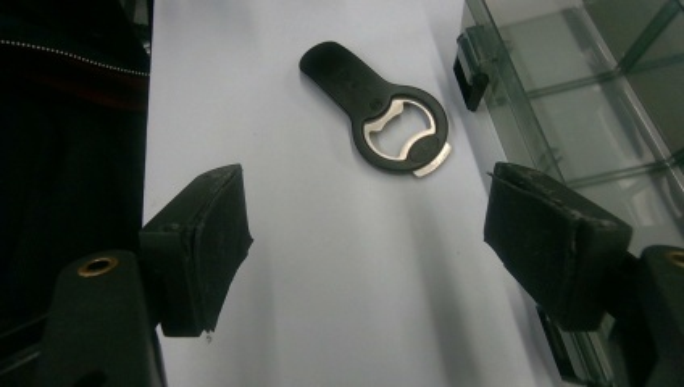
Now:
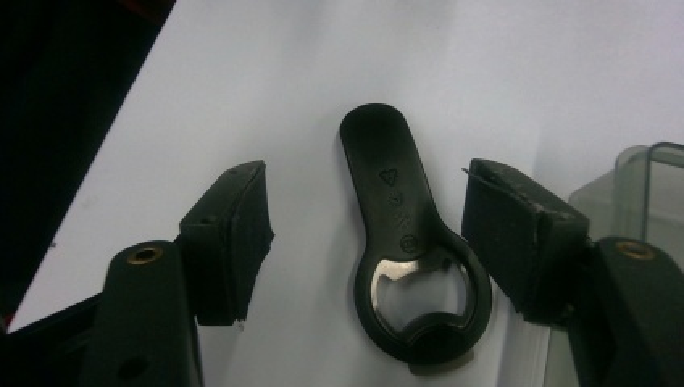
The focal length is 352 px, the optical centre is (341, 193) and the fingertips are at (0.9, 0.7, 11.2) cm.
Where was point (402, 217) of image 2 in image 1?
[364, 91]
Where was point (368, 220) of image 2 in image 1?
[344, 104]
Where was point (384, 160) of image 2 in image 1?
[337, 69]
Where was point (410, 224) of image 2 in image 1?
[371, 93]
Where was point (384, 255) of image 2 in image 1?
[364, 119]
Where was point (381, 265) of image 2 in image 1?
[366, 126]
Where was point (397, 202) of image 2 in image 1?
[356, 85]
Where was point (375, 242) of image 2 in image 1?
[354, 115]
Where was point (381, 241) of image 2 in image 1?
[358, 112]
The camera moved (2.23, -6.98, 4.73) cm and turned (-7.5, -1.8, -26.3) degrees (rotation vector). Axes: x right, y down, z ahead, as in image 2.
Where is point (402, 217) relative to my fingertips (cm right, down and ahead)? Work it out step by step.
In image 1: (364, 91)
Lens distortion: small
With the camera's turn undone = (364, 91) rotated by (7.5, 1.8, 26.3) degrees = (432, 65)
Parallax in y = 65 - 217 = -152 px
Pixels from centre = 65 - 193 = -128 px
Depth = (focal length × move down - pixels from centre × move ahead) / parallax = (352 × (-6.98) - (-128) × 4.73) / (-152) = (-2456.96 - (-605.44)) / (-152) = -1851.52 / (-152) = 12.2 cm
Right of the camera = (x - centre x) × depth / focal length = (402 - 341) × 12.2 / 352 = 2.1 cm
Down from the camera = (y - centre y) × depth / focal length = (217 - 193) × 12.2 / 352 = 0.8 cm
Offset = (right, down, depth) - fingertips = (2.1, 0.8, 12.2) - (0.9, 0.7, 11.2) = (1.2, 0.1, 1.0) cm
Would the fingertips close on that exact spot? maybe
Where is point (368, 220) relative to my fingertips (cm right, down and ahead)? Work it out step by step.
In image 1: (344, 104)
Lens distortion: small
With the camera's turn undone = (344, 104) rotated by (7.5, 1.8, 26.3) degrees = (407, 68)
Parallax in y = 68 - 220 = -152 px
Pixels from centre = 68 - 193 = -125 px
Depth = (focal length × move down - pixels from centre × move ahead) / parallax = (352 × (-6.98) - (-125) × 4.73) / (-152) = (-2456.96 - (-591.25)) / (-152) = -1865.71 / (-152) = 12.3 cm
Right of the camera = (x - centre x) × depth / focal length = (368 - 341) × 12.3 / 352 = 0.9 cm
Down from the camera = (y - centre y) × depth / focal length = (220 - 193) × 12.3 / 352 = 0.9 cm
Offset = (right, down, depth) - fingertips = (0.9, 0.9, 12.3) - (0.9, 0.7, 11.2) = (0.0, 0.2, 1.1) cm
Would the fingertips close on that exact spot? maybe
